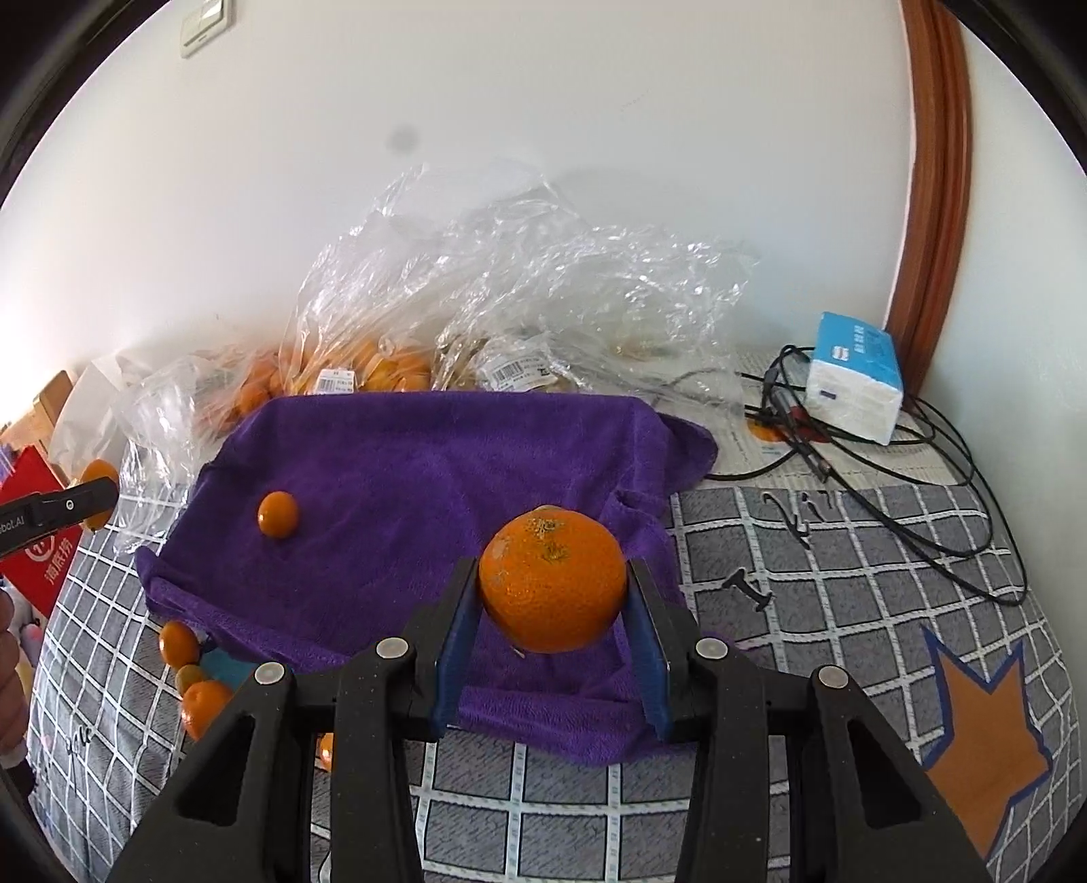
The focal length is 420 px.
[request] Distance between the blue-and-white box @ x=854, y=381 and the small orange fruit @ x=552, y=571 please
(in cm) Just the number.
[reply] 31.1
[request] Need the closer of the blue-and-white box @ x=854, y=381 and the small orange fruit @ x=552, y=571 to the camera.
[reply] small orange fruit
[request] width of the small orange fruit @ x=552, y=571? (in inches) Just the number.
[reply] 1.5
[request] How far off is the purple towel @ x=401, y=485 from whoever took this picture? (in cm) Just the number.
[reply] 27.9
